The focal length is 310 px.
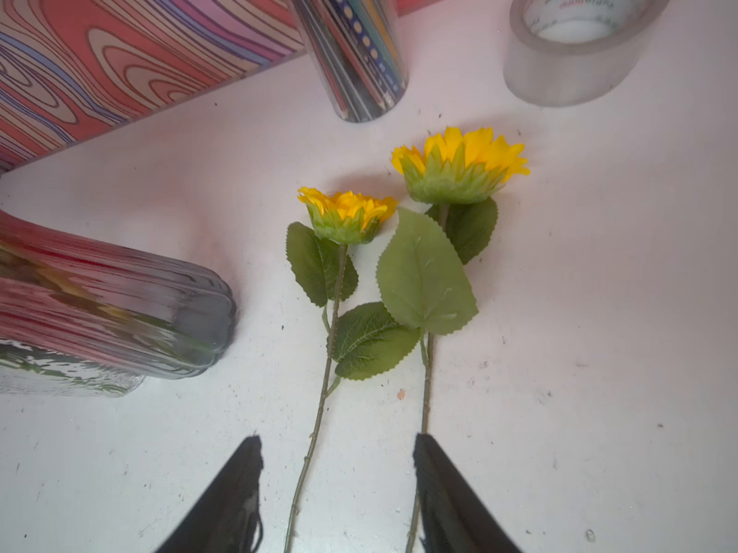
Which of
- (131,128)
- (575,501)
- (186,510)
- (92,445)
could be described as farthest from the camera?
(131,128)

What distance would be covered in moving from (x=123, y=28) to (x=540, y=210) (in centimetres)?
54.7

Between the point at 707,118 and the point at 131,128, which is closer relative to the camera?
the point at 707,118

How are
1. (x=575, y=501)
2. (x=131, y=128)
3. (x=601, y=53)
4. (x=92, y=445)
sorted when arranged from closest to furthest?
(x=575, y=501) → (x=601, y=53) → (x=92, y=445) → (x=131, y=128)

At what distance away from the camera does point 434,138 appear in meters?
0.22

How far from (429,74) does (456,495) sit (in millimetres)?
352

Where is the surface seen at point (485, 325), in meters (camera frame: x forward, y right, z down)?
(0.243, 0.086, 0.034)

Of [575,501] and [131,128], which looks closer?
[575,501]

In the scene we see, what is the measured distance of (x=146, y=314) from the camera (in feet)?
0.73

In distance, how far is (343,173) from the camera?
12.64 inches

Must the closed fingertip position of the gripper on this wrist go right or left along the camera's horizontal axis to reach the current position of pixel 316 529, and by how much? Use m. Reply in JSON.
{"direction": "left", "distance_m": 0.032}

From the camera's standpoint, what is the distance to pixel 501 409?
0.738 ft

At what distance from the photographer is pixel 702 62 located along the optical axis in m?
0.26

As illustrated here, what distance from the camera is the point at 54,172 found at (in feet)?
1.65

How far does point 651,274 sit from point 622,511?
0.14 metres

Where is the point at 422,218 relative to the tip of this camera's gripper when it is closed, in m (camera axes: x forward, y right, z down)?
(0.117, 0.043, -0.087)

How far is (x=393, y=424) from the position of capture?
0.24 meters

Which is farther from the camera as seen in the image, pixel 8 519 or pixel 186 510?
pixel 8 519

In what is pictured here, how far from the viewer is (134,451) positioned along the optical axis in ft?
0.96

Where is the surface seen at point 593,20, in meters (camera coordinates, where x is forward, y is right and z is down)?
(0.285, 0.190, -0.205)

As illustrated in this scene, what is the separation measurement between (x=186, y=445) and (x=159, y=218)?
265mm

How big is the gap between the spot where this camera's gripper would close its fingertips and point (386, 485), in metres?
0.17

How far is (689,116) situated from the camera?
0.25 m

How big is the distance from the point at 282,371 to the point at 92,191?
447 millimetres

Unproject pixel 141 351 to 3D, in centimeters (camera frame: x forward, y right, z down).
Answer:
(22.9, -18.1, 5.5)

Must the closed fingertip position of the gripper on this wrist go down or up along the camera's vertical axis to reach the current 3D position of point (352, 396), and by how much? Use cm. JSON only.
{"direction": "down", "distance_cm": 4.1}

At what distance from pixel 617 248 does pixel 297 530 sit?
1.002 feet
